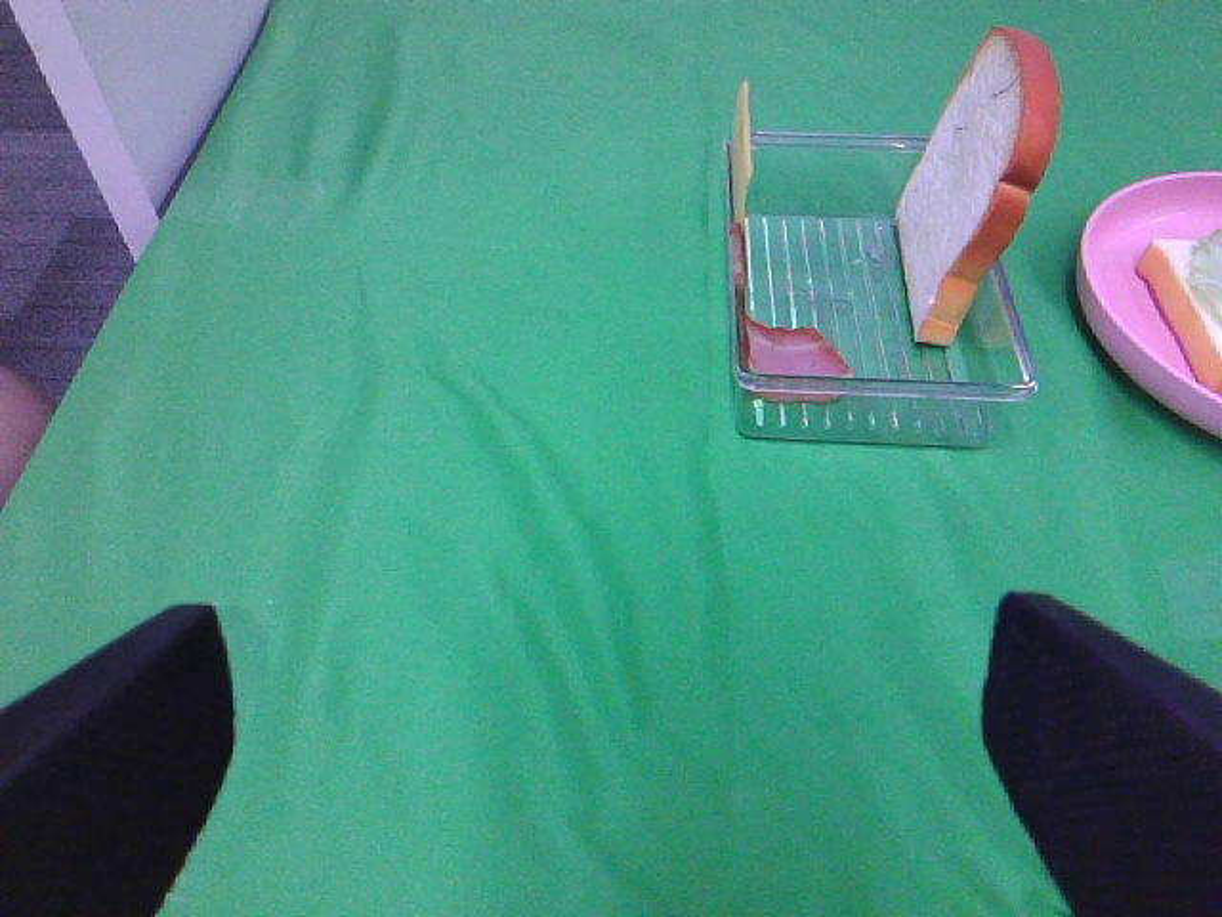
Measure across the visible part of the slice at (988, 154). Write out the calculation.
Actual span ≈ 14.0 cm
Edge pixels: (910, 311), (1044, 44)
Span in pixels = √((1044 − 910)² + (311 − 44)²) = 299 px
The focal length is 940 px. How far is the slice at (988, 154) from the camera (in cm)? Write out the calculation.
Depth = focal length × actual span / span in pixels = 940 × 14.0 / 299 = 44.0 cm
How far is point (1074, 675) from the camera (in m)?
0.101
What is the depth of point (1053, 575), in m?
0.413
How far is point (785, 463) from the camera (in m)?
0.450
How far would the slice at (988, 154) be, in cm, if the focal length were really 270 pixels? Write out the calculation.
Depth = focal length × actual span / span in pixels = 270 × 14.0 / 299 = 12.6 cm
